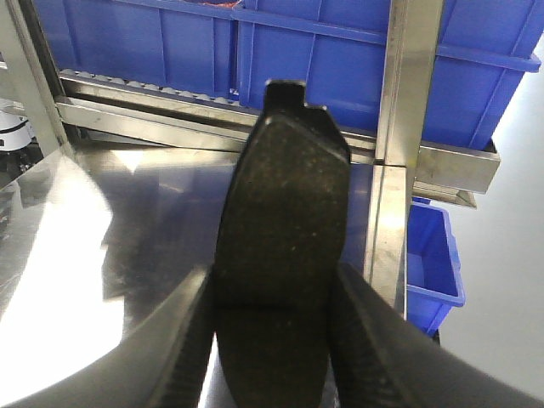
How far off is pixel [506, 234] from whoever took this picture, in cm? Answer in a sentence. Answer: The range from the camera to pixel [506, 234] is 167.9 centimetres.
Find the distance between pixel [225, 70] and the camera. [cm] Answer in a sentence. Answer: Pixel [225, 70] is at a depth of 78.7 centimetres.
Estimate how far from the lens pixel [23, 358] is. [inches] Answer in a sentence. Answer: From the viewpoint of this photo, pixel [23, 358] is 15.4 inches away.
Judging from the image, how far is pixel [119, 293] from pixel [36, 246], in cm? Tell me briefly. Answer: Straight-line distance, pixel [119, 293] to pixel [36, 246]: 15.0 centimetres.
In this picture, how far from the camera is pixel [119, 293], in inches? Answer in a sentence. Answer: The z-distance from the camera to pixel [119, 293] is 18.0 inches.
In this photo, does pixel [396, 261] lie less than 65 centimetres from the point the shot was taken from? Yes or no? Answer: Yes.
